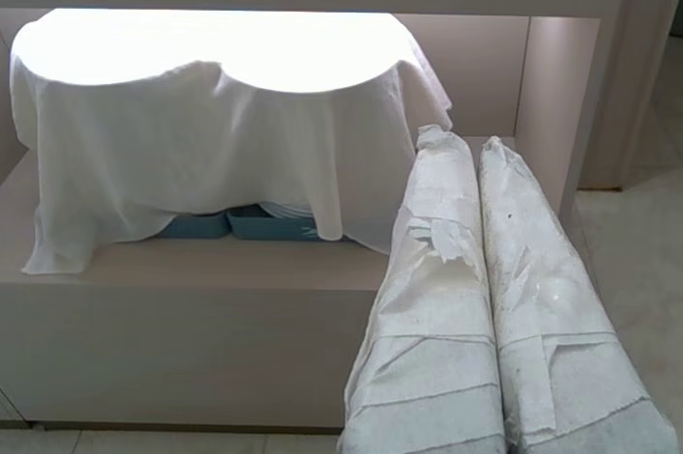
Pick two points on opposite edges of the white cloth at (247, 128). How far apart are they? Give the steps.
Physical size ≈ 57.4 cm
Opposite edges: (23, 143), (447, 116)
Size in pixels = √((447 - 23)² + (143 - 116)²) = 425 px
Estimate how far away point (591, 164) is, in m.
1.535
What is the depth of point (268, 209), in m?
0.866
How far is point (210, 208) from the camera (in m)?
0.848
